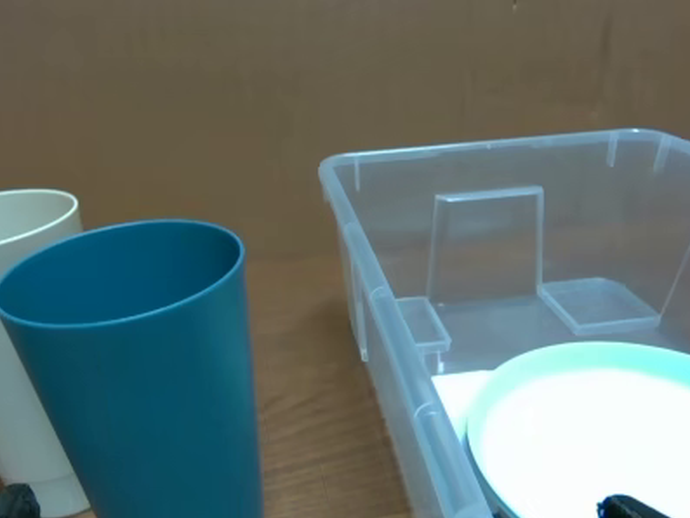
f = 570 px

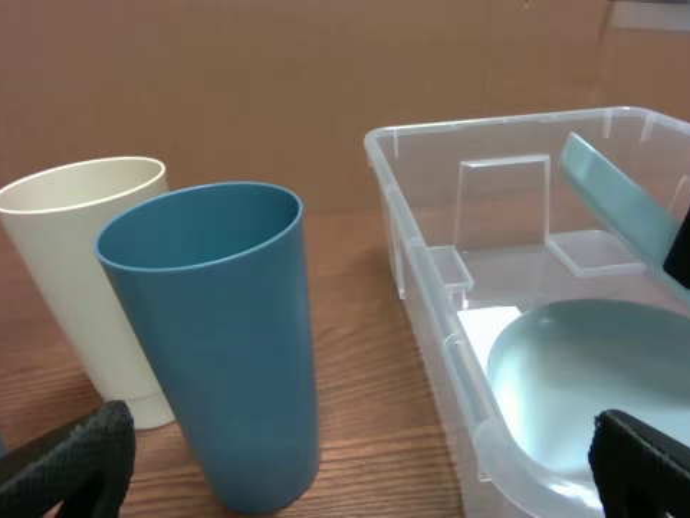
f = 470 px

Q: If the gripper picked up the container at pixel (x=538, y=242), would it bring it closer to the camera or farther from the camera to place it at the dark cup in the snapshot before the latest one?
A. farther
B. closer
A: B. closer
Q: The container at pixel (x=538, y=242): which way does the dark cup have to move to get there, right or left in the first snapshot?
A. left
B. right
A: B. right
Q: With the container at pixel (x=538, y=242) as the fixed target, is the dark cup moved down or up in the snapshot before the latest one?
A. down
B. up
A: B. up
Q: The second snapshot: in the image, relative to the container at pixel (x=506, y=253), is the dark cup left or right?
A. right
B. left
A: B. left
